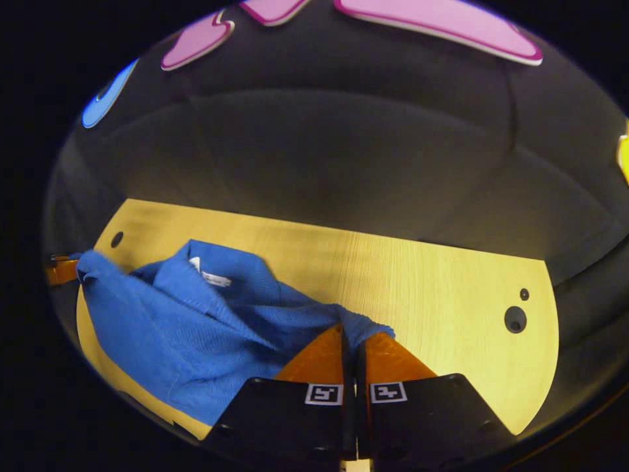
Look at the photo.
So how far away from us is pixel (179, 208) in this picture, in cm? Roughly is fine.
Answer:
Roughly 41 cm.
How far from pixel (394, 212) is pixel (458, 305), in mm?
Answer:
Roughly 178 mm.
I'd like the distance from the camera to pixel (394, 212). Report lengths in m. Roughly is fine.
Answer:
Roughly 0.26 m.
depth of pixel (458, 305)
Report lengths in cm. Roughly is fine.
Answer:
Roughly 23 cm.
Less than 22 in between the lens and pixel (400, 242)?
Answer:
Yes.
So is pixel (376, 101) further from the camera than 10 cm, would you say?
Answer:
Yes.
